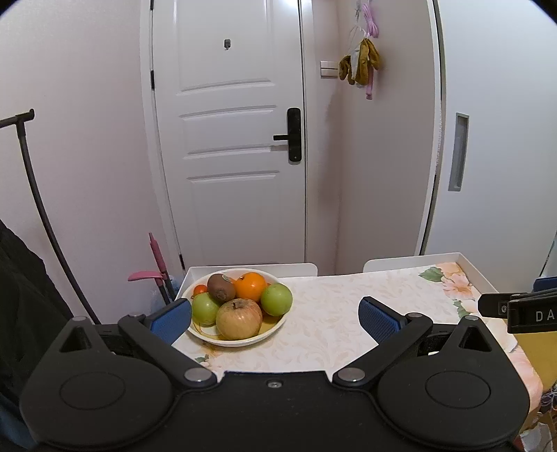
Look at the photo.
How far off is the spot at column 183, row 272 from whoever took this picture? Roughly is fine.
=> 1.60 m
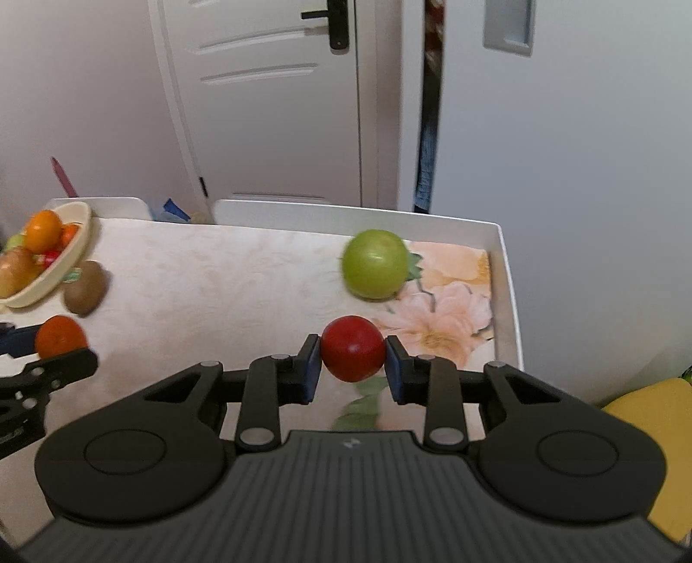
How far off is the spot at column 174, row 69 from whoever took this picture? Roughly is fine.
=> 1.01 m
